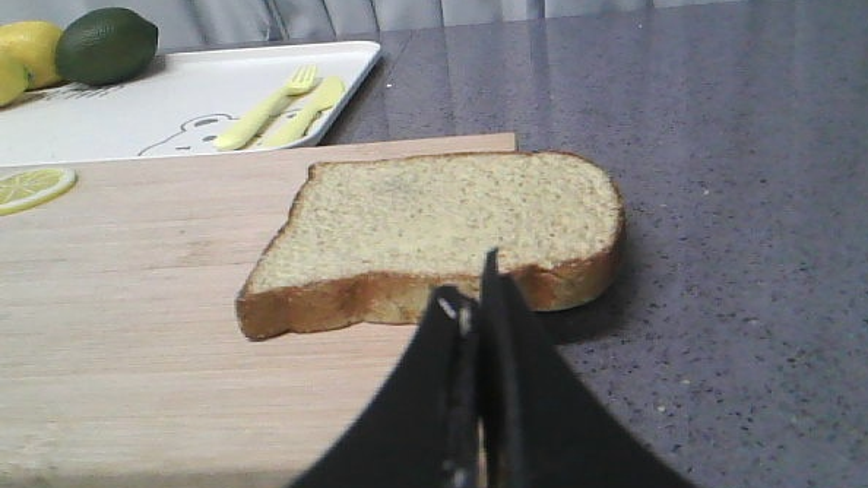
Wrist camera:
How far is the bread in front of your fingers, counting only the gripper's forward direction in centimeters? Answer: Approx. 15.2 centimetres.
On which side, left or right, of the fingers is the bread? Answer: Left.
What is the projected distance from the fingertips to the board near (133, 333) along the approach direction in centimeters? Answer: Approx. 12.8 centimetres.
how much do we shift the wrist sideways to center the fingers on the board
Use centimeters. Answer: 12.6 centimetres left.
